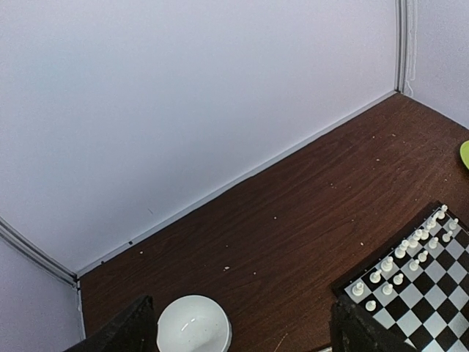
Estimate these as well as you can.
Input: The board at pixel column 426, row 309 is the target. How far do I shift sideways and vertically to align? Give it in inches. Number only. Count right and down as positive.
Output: [11.0, 7.9]
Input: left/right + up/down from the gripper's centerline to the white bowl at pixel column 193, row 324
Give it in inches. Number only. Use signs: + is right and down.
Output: [-3.2, 10.6]
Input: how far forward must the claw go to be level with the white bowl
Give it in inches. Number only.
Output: 6.4
